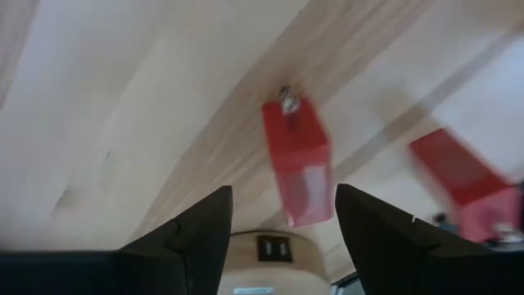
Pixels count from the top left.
Looking down from my wrist, is the red block at (485, 199) off to my left? True or false? Answer: False
What forward distance along the gripper's pointing direction separates the fingertips from the red block at (485, 199)? Report lengths in meters. Answer: 0.02 m
In this camera frame, is the red block at (485, 199) above or below where the gripper is pointing, i.e. should it move up or down? Answer: Down
